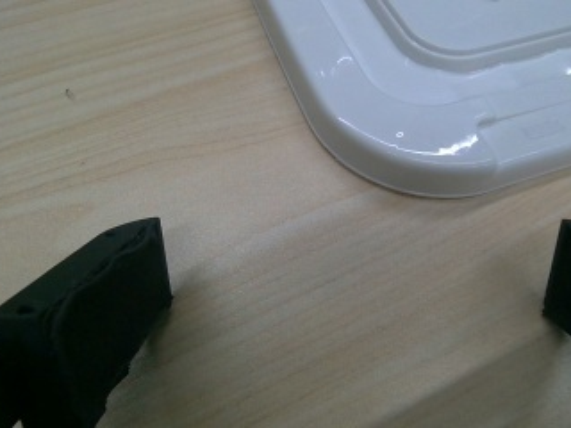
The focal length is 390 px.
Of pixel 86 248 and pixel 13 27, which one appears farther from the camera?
pixel 13 27

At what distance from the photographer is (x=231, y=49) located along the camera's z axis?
0.139 metres

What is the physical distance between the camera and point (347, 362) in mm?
90

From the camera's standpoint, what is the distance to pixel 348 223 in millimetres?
105

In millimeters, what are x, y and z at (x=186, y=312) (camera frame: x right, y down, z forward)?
(-24, 25, 99)

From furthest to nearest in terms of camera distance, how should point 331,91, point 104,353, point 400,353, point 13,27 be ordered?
1. point 13,27
2. point 331,91
3. point 400,353
4. point 104,353

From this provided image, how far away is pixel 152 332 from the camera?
0.097 meters

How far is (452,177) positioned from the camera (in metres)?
0.099

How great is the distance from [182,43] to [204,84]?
0.022m

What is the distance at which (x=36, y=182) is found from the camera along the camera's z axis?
12.0 centimetres

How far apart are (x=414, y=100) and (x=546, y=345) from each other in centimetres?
7.5

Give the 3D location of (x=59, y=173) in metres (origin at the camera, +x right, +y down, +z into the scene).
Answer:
(-0.066, -0.012, 0.121)

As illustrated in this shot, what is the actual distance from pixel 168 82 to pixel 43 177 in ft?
0.157

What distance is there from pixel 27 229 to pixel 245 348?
7.0 cm

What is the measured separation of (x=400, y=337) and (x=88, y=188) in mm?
96

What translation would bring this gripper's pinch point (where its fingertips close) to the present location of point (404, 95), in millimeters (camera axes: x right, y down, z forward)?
(15, -43, 2)

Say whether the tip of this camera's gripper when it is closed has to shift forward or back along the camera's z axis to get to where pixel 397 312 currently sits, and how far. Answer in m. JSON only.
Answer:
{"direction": "back", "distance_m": 0.018}

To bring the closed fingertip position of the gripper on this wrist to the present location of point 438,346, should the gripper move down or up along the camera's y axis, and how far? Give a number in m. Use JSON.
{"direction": "down", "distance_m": 0.024}

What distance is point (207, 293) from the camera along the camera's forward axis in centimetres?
10.0

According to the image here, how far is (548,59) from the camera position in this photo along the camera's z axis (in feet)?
0.382

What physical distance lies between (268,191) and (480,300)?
63 mm

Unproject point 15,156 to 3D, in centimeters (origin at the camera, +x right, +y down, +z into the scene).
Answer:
(-8.1, -1.8, 12.5)

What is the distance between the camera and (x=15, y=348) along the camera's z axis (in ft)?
0.197

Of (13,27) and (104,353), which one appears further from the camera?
(13,27)

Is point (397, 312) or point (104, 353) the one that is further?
point (397, 312)

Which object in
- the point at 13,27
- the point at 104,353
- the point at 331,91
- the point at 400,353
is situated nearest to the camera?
the point at 104,353

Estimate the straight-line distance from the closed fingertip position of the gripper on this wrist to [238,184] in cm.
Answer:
3.8
